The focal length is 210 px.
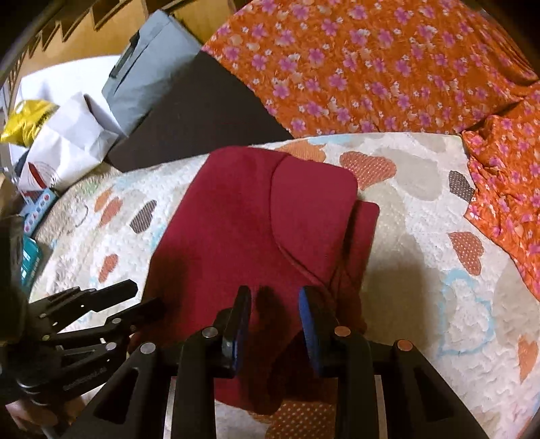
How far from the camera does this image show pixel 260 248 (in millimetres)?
162

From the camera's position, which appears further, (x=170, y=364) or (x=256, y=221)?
(x=256, y=221)

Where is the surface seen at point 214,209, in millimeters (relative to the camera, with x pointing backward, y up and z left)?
(-192, 28, 53)

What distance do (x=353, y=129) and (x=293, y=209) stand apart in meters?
0.305

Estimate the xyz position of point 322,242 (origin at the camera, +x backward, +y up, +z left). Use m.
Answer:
(-0.155, -0.002, -0.039)

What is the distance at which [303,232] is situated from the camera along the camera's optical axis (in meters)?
0.162

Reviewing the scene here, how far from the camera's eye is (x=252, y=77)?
30.6 cm

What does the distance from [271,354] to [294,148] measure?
12.92 inches

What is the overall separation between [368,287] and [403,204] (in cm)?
12.0

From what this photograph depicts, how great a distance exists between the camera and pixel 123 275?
26.1 cm

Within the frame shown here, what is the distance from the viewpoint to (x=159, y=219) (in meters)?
0.314

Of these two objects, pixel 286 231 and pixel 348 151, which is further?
pixel 348 151

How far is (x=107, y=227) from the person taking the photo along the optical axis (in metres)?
0.357

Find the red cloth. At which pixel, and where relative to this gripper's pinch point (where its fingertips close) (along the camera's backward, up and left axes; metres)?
[257, 216], offset (-0.051, 0.056, 0.013)

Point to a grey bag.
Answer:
[149,64]

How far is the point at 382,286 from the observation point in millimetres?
172

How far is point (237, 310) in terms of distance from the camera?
0.094 meters

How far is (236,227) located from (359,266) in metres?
0.113

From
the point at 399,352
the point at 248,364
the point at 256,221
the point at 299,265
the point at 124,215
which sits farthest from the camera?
the point at 124,215
